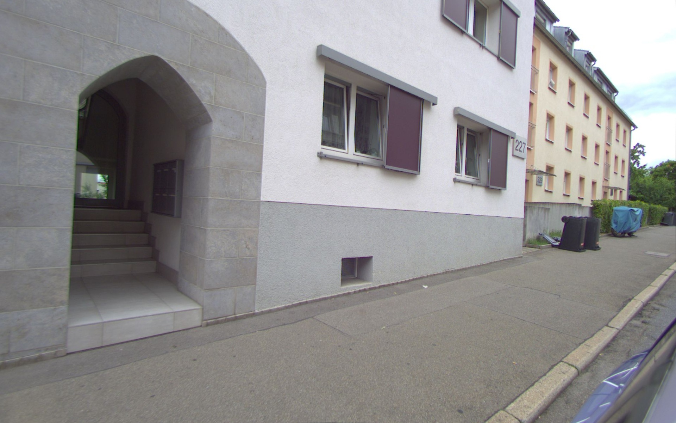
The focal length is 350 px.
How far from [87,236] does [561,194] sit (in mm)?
22157

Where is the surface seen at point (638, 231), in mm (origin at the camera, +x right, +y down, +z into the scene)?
(16049, 1212, 18369)

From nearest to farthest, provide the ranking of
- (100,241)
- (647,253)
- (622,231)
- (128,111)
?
(100,241)
(128,111)
(647,253)
(622,231)

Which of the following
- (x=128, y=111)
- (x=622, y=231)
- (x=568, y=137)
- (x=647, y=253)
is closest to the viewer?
(x=128, y=111)

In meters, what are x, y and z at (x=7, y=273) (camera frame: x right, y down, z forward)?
(-2.49, 0.49, 2.67)

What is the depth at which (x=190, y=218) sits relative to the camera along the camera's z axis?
13.3ft

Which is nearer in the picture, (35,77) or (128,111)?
(35,77)

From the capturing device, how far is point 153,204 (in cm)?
526

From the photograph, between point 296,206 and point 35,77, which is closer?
point 35,77

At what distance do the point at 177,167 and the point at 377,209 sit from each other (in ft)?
9.48

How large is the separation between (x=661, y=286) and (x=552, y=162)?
13.9 meters

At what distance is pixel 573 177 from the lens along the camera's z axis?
2102cm

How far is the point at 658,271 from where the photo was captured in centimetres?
770

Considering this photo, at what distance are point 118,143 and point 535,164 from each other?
1747cm

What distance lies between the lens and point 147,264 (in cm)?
526

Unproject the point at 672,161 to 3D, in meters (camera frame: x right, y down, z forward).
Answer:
(34.01, -4.38, 35.09)

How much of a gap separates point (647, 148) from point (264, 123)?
165ft

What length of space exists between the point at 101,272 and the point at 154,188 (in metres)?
1.32

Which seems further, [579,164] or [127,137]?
[579,164]

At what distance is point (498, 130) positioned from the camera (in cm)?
772

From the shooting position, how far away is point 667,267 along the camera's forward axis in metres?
8.46

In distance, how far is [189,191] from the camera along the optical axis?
4137mm

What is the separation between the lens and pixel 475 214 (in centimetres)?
742
